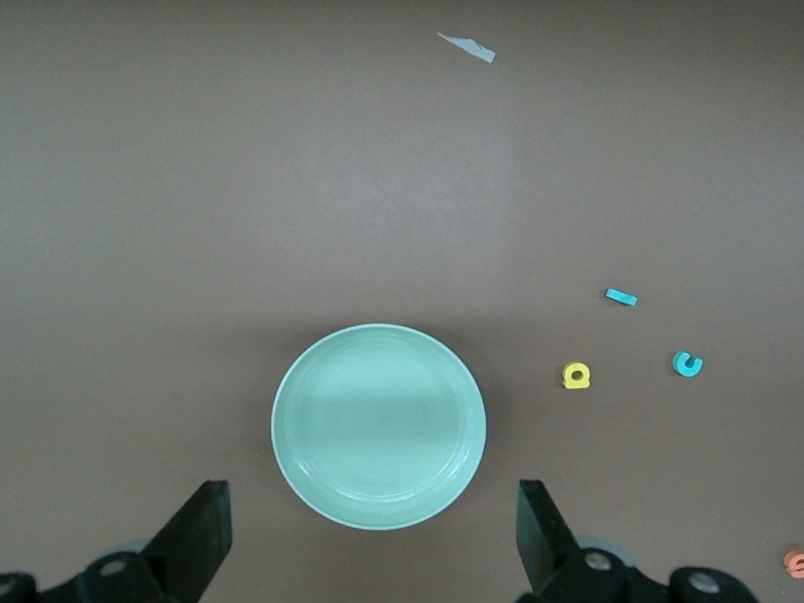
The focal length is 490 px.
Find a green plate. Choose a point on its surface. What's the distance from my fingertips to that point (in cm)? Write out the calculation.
Where the fingertips would meet: at (375, 491), depth ≈ 16.4 cm
Green plate: at (378, 421), depth ≈ 46.7 cm
Forward = object depth - fingertip depth = 46.7 - 16.4 = 30.3 cm
Right of the fingertips ≈ -1.6 cm
Down from the fingertips ≈ 4.8 cm
Straight-line distance = √(forward² + right² + down²) = √(30.3² + (-1.6)² + 4.8²) = 30.7 cm
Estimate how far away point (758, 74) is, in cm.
44.4
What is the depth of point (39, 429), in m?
0.468
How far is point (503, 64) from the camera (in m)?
0.439
